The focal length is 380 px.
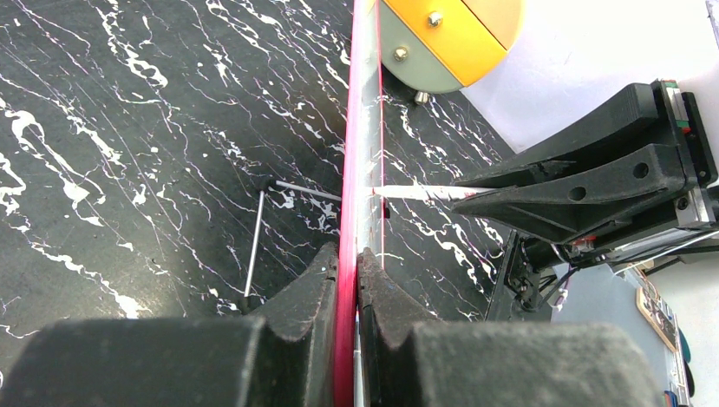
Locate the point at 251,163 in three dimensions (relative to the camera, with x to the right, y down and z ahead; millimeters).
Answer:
(-122, -45, 424)

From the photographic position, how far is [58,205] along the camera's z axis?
298mm

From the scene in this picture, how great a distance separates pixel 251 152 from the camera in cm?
43.0

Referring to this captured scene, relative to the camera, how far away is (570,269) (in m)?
0.68

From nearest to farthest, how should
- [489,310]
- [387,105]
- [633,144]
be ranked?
[633,144] < [489,310] < [387,105]

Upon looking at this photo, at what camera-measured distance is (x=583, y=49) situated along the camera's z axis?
0.69m

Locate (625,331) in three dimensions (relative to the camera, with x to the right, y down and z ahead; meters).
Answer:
(0.553, 0.265, 0.774)

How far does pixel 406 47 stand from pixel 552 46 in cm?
31.5

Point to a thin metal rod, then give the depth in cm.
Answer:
(258, 222), 39.6 cm

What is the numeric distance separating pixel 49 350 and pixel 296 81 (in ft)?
1.73

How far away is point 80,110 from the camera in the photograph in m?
0.34

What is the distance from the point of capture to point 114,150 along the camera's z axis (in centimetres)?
34.2

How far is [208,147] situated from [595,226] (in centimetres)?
35.9

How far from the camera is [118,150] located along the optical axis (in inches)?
13.55

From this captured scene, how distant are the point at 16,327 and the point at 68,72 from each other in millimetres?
235

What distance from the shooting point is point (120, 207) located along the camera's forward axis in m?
0.32

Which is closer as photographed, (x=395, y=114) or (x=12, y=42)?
(x=12, y=42)

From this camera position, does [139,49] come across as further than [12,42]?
Yes
